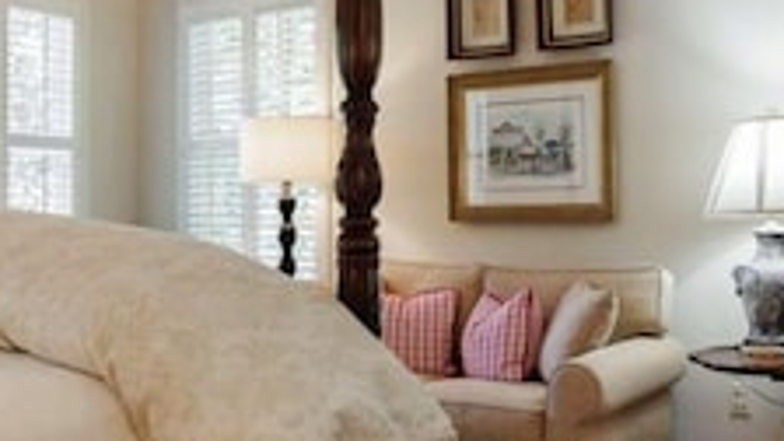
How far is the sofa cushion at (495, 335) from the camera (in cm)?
360.5
